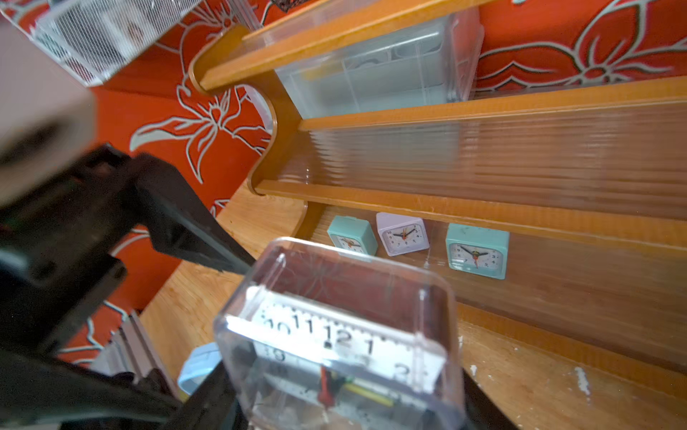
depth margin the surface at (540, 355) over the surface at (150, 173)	108 mm.
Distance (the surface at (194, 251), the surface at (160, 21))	491 mm.
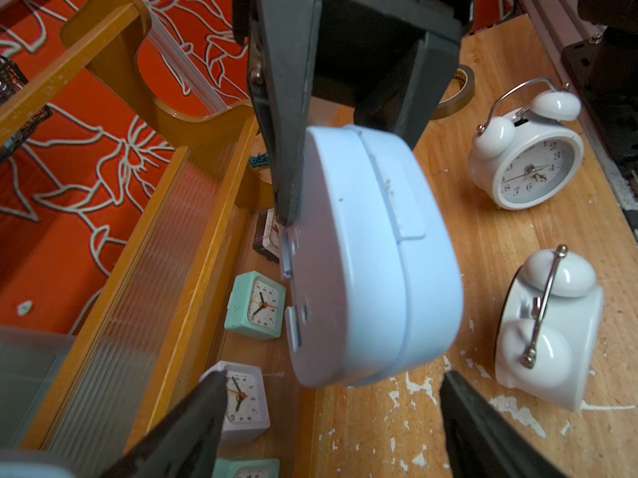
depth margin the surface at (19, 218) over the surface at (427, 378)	179 mm.
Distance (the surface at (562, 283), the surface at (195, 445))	196 mm.
